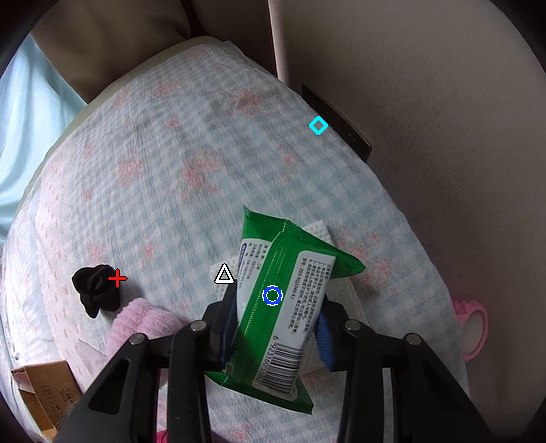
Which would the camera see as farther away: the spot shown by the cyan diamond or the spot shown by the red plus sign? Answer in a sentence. When the spot shown by the cyan diamond and the spot shown by the red plus sign are compared by camera distance, the farther is the spot shown by the cyan diamond.
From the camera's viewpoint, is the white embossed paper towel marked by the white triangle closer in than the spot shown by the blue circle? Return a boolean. false
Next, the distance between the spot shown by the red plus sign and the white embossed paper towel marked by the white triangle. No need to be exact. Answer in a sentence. Between the spot shown by the red plus sign and the white embossed paper towel marked by the white triangle, the distance is 11 centimetres.
